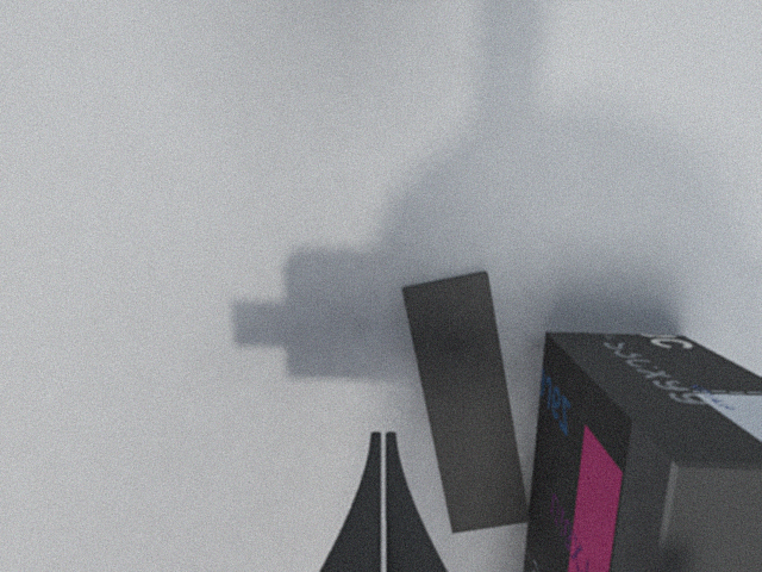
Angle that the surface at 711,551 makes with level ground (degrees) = 0
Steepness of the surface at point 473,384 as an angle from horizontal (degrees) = 0
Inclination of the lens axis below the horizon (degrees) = 78
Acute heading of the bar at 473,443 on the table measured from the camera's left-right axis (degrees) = 78
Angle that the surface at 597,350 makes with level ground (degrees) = 90
